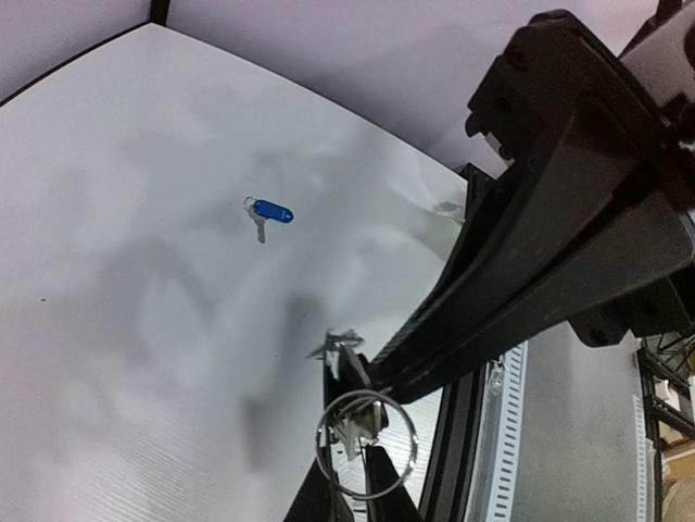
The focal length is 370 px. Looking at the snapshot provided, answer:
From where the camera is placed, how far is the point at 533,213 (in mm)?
67

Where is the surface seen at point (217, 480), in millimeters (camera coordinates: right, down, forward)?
(-101, 177, 259)

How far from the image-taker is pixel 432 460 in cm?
33.9

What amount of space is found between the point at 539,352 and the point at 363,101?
52.9 centimetres

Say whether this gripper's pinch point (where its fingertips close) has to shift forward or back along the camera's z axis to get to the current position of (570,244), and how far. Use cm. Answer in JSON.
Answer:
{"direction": "back", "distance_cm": 2.7}

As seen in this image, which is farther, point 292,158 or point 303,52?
point 303,52

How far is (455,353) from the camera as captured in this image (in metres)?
0.069

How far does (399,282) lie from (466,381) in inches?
5.71

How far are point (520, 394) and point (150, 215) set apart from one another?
0.496m

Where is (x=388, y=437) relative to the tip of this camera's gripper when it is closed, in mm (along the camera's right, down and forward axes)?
(43, 115, 243)

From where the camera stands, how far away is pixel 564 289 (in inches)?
2.55

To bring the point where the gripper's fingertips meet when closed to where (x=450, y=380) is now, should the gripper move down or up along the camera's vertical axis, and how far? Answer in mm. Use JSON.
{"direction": "up", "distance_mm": 31}

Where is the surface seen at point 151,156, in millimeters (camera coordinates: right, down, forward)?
(-234, -132, 407)

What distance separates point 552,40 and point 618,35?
2.053ft

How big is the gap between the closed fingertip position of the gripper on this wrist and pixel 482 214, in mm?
83

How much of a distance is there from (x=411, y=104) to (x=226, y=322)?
20.16 inches

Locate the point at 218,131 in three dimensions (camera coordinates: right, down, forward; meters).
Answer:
(-0.168, -0.182, 0.474)

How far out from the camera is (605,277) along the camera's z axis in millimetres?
63

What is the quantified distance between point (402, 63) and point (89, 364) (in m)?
0.627

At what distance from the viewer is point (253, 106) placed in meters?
0.532

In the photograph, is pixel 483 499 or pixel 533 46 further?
pixel 483 499

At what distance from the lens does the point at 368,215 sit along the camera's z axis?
1.620 feet

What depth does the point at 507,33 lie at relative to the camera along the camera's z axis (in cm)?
48.5

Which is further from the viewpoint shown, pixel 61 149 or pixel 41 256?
pixel 61 149

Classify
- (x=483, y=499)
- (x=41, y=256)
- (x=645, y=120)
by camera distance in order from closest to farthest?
(x=645, y=120), (x=41, y=256), (x=483, y=499)

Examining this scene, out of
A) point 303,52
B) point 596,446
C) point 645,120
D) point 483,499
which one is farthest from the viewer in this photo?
point 303,52

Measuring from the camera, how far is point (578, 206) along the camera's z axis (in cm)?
6.5
